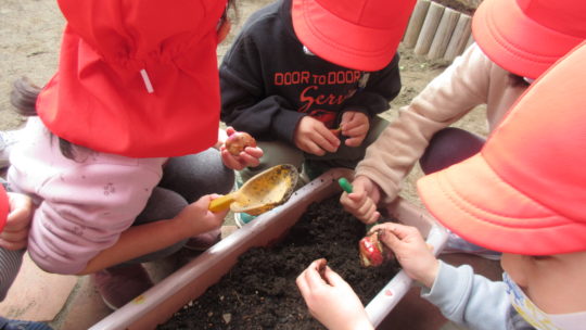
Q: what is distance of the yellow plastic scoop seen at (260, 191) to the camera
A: 86.1cm
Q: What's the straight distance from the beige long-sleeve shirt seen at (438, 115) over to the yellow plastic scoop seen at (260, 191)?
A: 39.9cm
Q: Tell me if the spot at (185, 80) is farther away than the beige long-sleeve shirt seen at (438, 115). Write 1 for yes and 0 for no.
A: 0
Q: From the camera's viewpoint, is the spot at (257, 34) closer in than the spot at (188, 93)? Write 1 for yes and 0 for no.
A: 0
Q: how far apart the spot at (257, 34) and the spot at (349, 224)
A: 39.7cm
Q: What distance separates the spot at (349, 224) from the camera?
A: 92.5cm
